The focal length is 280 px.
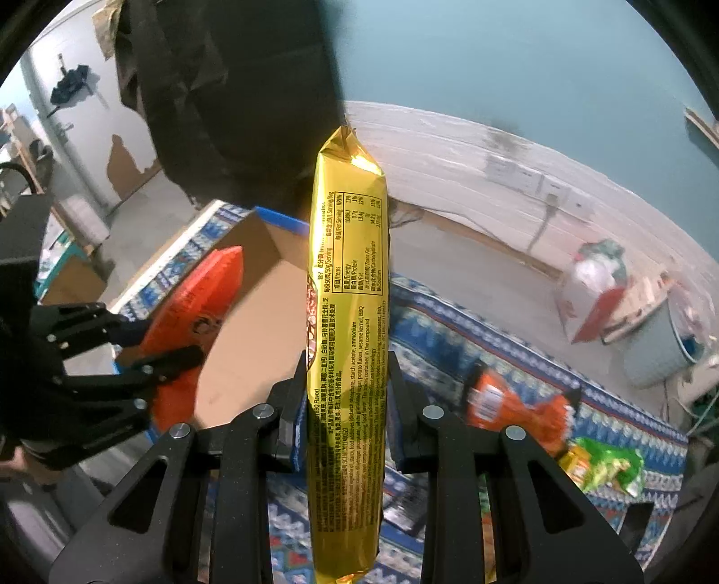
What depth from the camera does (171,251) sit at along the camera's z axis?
52.9 cm

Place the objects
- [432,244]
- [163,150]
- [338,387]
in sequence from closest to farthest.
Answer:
[338,387] < [163,150] < [432,244]

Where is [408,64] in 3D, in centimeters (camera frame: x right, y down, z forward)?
(16.6, -62.7, 56.4)

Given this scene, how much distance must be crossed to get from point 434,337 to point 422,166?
27.66 inches

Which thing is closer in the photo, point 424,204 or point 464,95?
point 464,95

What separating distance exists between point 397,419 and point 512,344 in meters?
0.289

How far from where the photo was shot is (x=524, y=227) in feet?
2.402

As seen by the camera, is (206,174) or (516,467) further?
(206,174)

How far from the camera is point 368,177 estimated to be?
0.347 ft

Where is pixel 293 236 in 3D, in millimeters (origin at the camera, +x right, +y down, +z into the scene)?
(-74, -74, 368)

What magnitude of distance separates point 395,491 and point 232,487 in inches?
10.62

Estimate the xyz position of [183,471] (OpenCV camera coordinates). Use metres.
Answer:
(-0.042, 0.046, 0.050)

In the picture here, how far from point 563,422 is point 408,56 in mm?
848

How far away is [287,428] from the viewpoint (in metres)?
0.073

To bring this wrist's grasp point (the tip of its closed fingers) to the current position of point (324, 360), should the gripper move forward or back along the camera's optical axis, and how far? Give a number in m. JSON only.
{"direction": "back", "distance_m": 0.034}

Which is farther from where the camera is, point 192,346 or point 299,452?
point 192,346

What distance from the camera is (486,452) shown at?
62 millimetres

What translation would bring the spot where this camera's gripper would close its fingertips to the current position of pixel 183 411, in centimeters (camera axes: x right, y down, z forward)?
(-11.7, 4.8, 2.7)

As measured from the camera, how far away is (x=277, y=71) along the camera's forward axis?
0.552 meters

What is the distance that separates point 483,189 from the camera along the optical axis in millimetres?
741

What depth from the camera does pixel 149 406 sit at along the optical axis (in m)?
0.114

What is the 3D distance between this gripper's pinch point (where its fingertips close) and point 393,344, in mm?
202

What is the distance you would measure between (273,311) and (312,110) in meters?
0.668

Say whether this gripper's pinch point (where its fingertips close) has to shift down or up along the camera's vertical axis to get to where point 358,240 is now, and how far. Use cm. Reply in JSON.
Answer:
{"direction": "up", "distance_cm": 5.5}

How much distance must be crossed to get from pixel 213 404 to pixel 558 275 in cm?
100.3

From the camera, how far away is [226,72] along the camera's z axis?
1.509 feet

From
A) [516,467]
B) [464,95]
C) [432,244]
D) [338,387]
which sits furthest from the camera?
[432,244]
